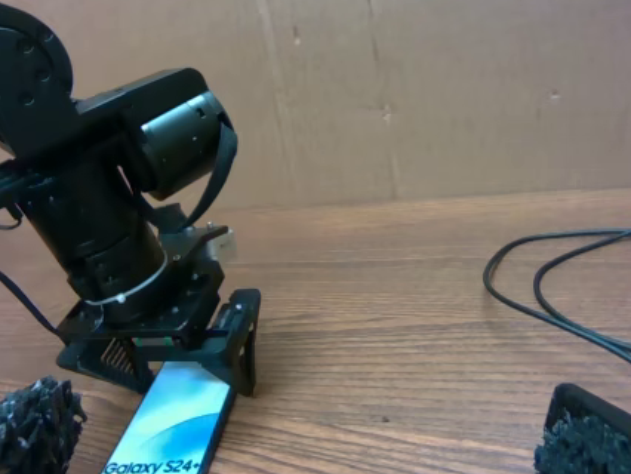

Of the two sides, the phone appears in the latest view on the left.
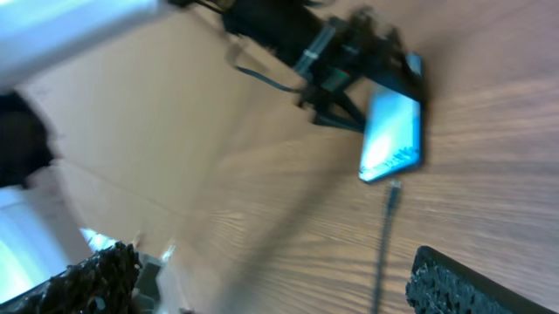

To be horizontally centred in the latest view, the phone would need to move left.
